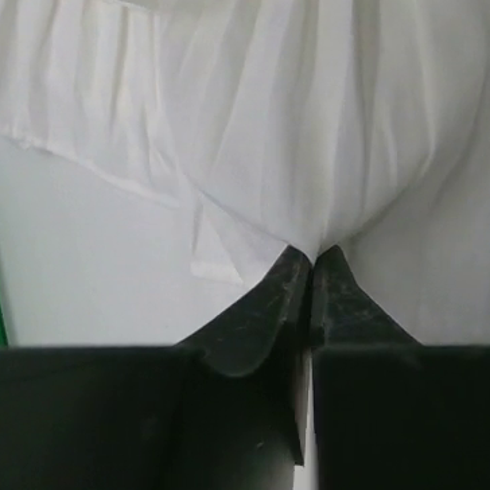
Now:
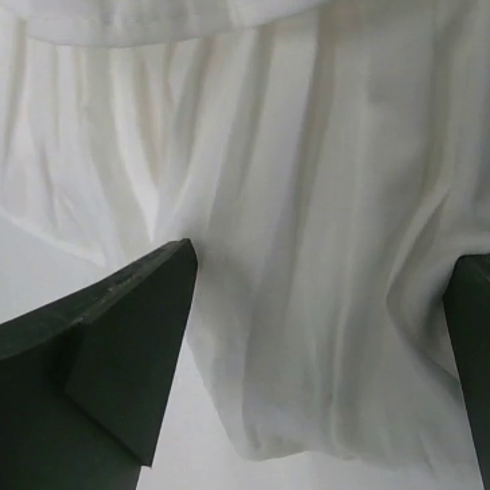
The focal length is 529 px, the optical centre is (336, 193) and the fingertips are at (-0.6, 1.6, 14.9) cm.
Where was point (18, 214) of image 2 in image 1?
[121, 176]
